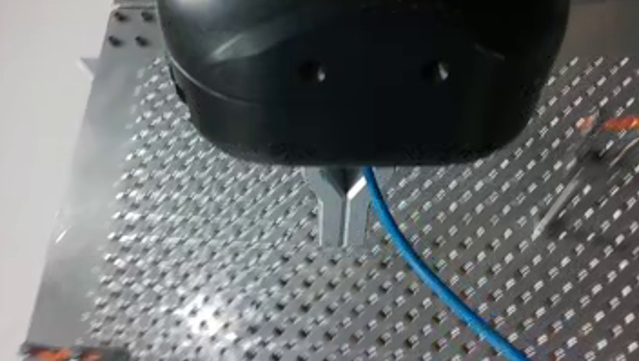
Find the distance between the point at (x=580, y=289) and the point at (x=603, y=200). In mm, please.
Estimated: 74 millimeters.

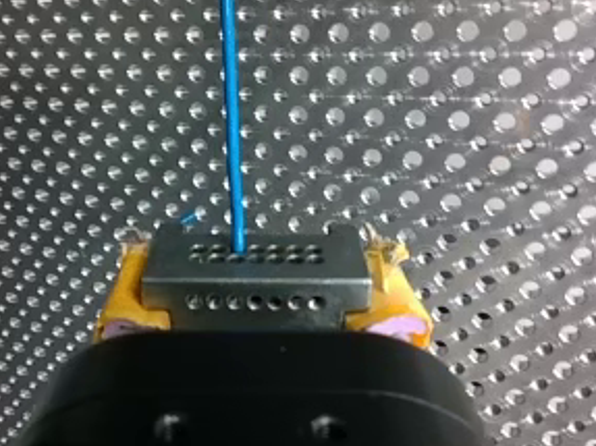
Find the distance between the point at (x=96, y=86) and the point at (x=391, y=11). In mm, please.
Estimated: 178 millimeters.

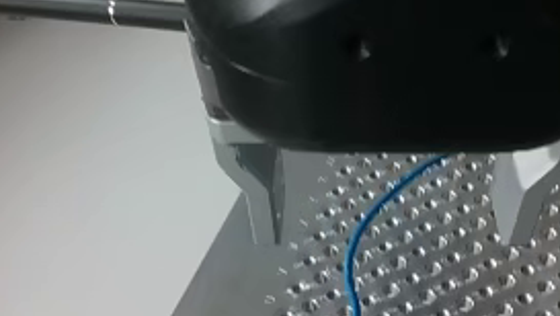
Find the distance between the point at (x=91, y=187) and the point at (x=21, y=37). In mm, please.
Estimated: 814 millimeters.

